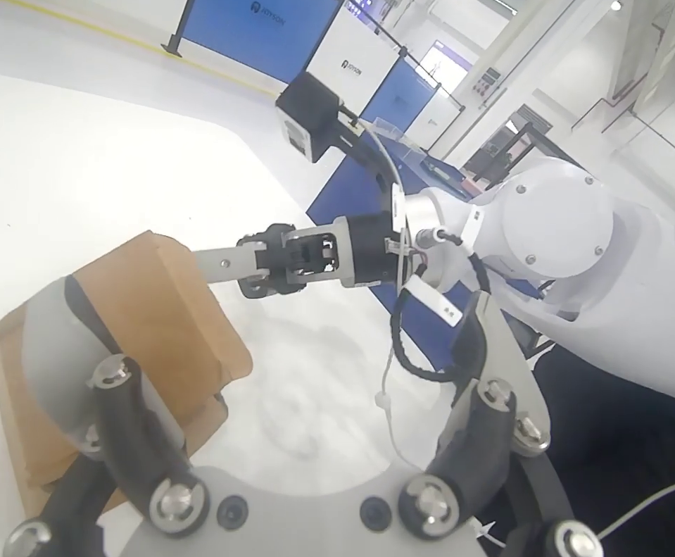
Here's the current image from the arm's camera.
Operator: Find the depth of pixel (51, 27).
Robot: 74 inches.
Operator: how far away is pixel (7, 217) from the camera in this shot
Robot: 10 inches.
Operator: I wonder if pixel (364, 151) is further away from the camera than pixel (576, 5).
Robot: No.
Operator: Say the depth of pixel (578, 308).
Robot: 9 inches.
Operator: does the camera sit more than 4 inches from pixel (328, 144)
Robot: Yes.
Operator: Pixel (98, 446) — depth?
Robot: 3 inches.
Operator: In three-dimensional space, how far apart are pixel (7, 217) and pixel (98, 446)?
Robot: 11 inches.
